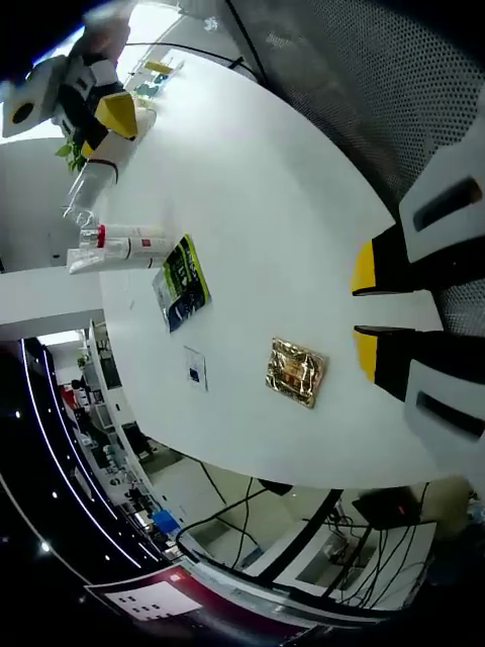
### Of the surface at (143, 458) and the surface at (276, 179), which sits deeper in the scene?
the surface at (143, 458)

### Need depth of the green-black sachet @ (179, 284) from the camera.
about 330 mm

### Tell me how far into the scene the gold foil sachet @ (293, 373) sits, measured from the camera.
about 211 mm

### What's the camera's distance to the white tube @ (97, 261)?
about 260 mm

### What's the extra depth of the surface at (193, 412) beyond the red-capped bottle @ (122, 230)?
about 77 mm

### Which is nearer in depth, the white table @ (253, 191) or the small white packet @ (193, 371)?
the white table

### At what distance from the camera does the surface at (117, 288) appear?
about 643 mm

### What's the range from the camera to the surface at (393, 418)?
about 146 mm

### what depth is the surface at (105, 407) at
about 2607 mm

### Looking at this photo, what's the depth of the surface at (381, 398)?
about 154 mm

